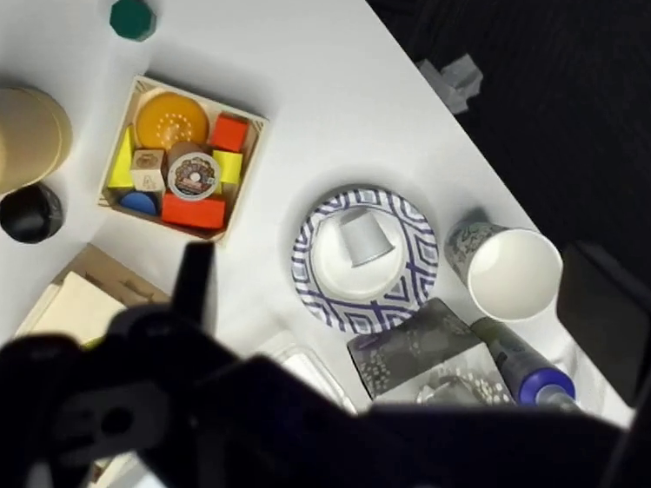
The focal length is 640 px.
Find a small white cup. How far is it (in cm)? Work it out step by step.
Pixel: (506, 259)
Edge pixels: (492, 318), (508, 228)
Span in the image = sqrt((508 - 492)^2 + (318 - 228)^2) = 91 px
True span ≈ 8.5 cm
Depth = focal length * true span / span in the image = 640 * 8.5 / 91 = 59.8 cm
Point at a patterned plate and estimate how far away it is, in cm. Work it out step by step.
Pixel: (355, 315)
Edge pixels: (312, 312), (416, 208)
Span in the image = sqrt((416 - 312)^2 + (312 - 208)^2) = 147 px
True span ≈ 15.3 cm
Depth = focal length * true span / span in the image = 640 * 15.3 / 147 = 66.6 cm
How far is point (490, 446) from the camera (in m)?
0.089
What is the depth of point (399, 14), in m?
1.400
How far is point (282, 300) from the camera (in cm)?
69.2
